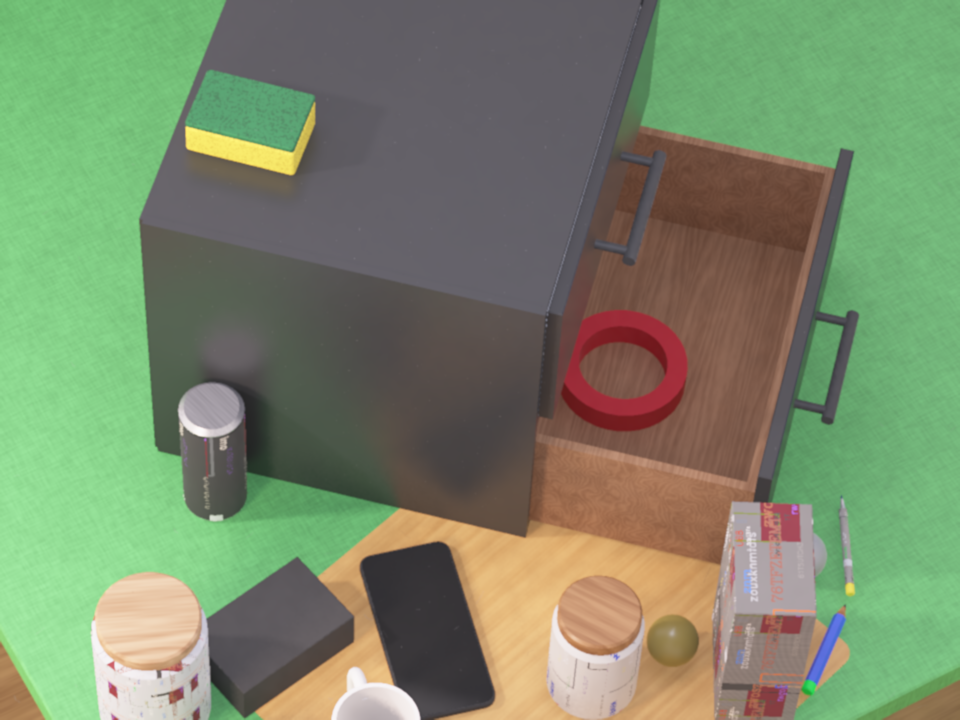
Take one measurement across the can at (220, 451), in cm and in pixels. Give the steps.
Physical size ≈ 5.2 cm
Endpoints: (181, 453), (245, 450)
Size in pixels = √((245 − 181)² + (453 − 450)²) = 64 px
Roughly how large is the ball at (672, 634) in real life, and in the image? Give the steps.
Physical size ≈ 4.2 cm
Endpoints: (672, 614), (672, 666)
Size in pixels = 666 − 614 = 52 px
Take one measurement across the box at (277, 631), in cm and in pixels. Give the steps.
Physical size ≈ 12.0 cm
Endpoints: (210, 679), (332, 593)
Size in pixels = √((332 − 210)² + (679 − 593)²) = 149 px
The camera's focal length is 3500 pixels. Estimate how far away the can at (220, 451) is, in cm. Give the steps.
Depth = focal length × physical size / size in pixels = 3500 × 5.2 / 64 = 284.4 cm
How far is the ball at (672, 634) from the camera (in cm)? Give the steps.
Depth = focal length × physical size / size in pixels = 3500 × 4.2 / 52 = 282.7 cm
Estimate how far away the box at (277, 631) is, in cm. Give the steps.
Depth = focal length × physical size / size in pixels = 3500 × 12.0 / 149 = 281.9 cm
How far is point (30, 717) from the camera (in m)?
3.71
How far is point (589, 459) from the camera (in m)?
2.83
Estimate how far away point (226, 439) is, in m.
2.82
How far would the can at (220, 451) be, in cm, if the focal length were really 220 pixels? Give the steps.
Depth = focal length × physical size / size in pixels = 220 × 5.2 / 64 = 17.9 cm
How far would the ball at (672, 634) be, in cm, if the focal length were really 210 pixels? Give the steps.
Depth = focal length × physical size / size in pixels = 210 × 4.2 / 52 = 17.0 cm
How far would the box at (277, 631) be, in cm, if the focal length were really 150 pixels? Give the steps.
Depth = focal length × physical size / size in pixels = 150 × 12.0 / 149 = 12.1 cm
